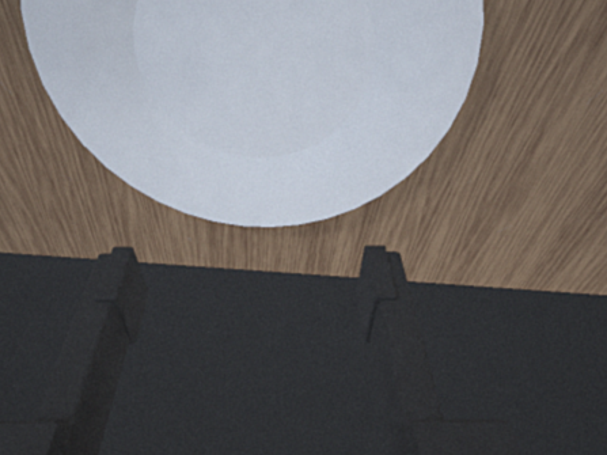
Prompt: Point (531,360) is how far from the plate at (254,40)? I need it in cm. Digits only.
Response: 231.6

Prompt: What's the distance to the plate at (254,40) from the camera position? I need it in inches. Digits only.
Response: 7.9

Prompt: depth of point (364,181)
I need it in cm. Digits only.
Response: 24.8

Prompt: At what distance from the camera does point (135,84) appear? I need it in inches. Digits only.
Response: 8.5

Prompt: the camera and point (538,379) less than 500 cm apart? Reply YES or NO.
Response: YES

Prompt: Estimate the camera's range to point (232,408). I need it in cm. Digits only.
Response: 258.0

